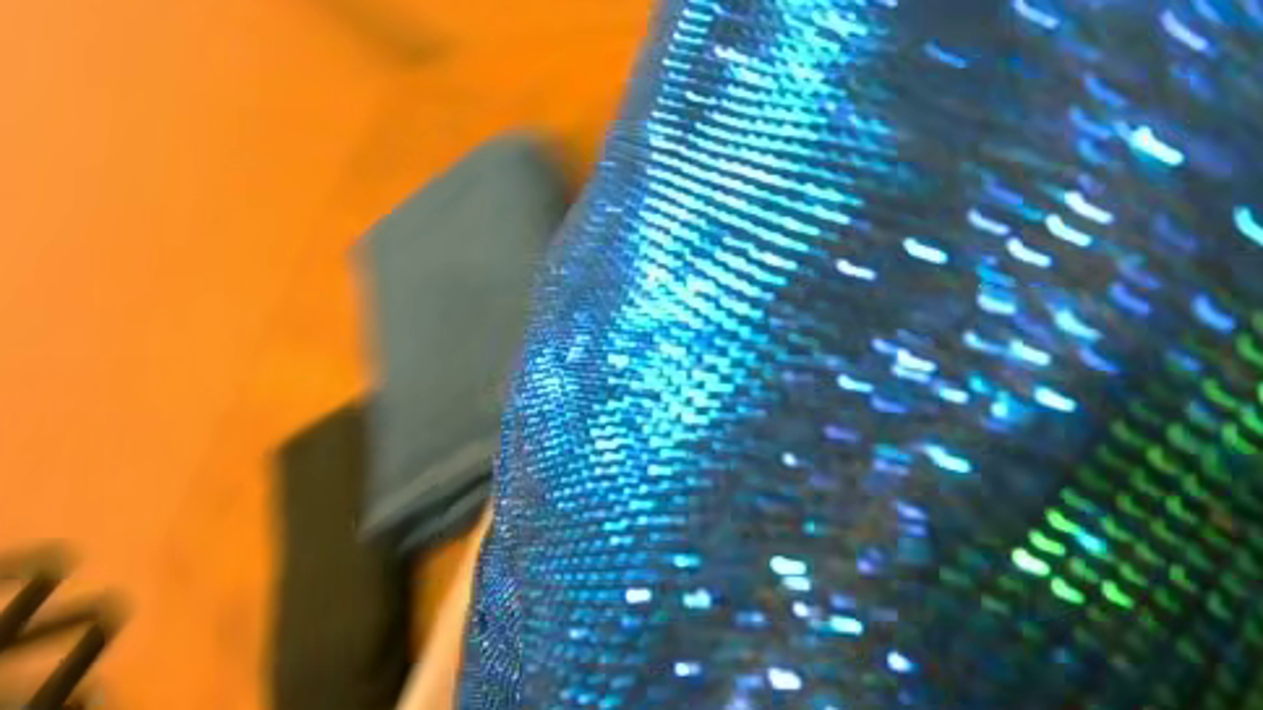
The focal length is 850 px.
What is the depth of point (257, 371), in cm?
93.0
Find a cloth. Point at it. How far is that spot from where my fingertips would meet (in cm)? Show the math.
Where the fingertips would meet: pixel (679, 688), depth: about 9.5 cm
Cloth: pixel (455, 251), depth: about 65.9 cm
Ahead = object depth - fingertip depth = 65.9 - 9.5 = 56.4 cm
Right of the fingertips: about -17.6 cm
Down from the fingertips: about -13.3 cm
Distance = sqrt(ahead^2 + right^2 + down^2) = sqrt(56.4^2 + (-17.6)^2 + (-13.3)^2) = 60.6 cm
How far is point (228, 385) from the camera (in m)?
0.926
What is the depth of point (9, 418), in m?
0.795
